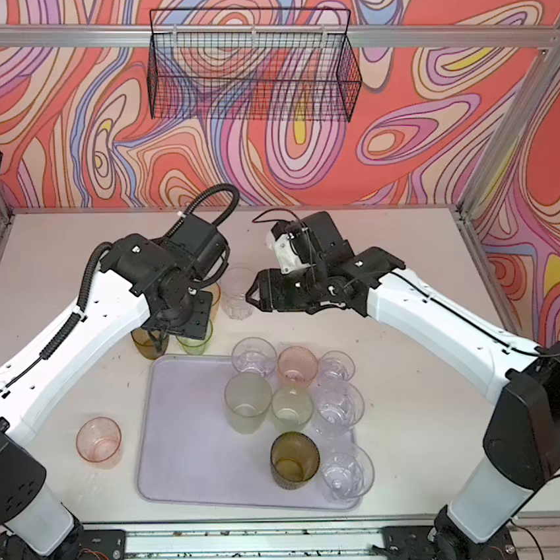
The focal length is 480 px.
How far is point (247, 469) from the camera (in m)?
0.83
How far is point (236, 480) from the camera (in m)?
0.82
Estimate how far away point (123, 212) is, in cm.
126.4
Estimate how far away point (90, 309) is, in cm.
48.5
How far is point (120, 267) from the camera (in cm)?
51.4
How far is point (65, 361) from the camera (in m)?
0.46
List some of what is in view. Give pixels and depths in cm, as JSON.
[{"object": "large clear cup", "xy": [348, 469], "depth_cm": 82.0}, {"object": "brown olive textured cup", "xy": [294, 458], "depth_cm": 83.3}, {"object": "pink cup back row", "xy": [297, 365], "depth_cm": 92.3}, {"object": "small clear cup", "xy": [335, 366], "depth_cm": 89.8}, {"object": "pink cup near tray", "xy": [98, 440], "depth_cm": 86.2}]
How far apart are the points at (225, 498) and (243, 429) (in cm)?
11.8
